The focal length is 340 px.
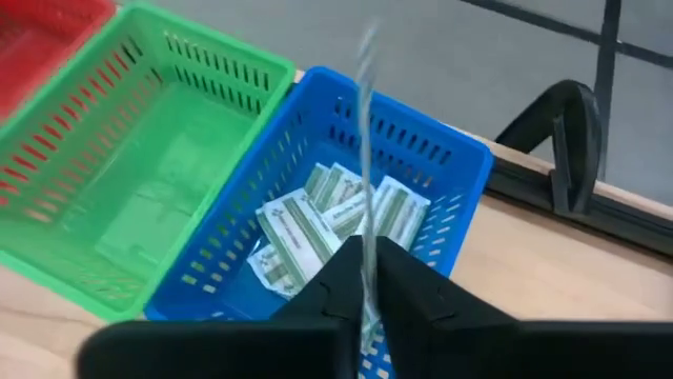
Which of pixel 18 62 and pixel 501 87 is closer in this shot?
pixel 18 62

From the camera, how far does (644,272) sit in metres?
0.223

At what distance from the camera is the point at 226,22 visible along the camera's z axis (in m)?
1.397

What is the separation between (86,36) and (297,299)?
210 millimetres

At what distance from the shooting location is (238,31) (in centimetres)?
138.6

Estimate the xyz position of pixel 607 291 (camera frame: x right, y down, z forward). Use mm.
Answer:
(173, 64, 218)

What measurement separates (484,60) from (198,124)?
4.854 ft

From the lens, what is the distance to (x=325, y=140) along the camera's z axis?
233 millimetres

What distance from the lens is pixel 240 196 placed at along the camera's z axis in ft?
0.575

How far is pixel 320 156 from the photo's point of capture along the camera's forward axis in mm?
233

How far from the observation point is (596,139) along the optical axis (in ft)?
0.679

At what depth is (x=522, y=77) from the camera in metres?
1.413

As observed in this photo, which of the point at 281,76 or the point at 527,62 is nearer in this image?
the point at 281,76

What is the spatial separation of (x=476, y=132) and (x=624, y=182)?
58.5 centimetres

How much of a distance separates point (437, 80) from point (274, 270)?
53.14 inches

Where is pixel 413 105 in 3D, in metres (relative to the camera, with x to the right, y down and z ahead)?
(0.294, -0.326, 1.316)

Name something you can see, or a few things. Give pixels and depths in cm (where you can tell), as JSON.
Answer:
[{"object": "thin packet", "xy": [365, 138]}, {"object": "blue bin", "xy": [442, 158], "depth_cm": 19.8}]
